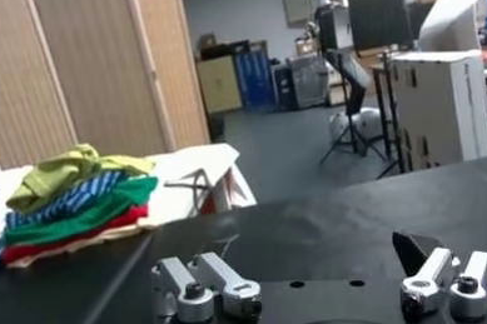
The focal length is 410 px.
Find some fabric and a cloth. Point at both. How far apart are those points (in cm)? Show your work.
Fabric: pixel (21, 253), depth ~ 64.7 cm
Cloth: pixel (78, 165), depth ~ 72.6 cm
Offset across the image ~ 14.3 cm
Depth offset = 72.6 - 64.7 = 7.9 cm
Straight-line distance = sqrt(offset across the image**2 + depth offset**2) = sqrt(14.3**2 + 7.9**2) = 16.3 cm
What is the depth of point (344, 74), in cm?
382.2
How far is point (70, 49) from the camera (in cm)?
204.8
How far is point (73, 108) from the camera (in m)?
2.130
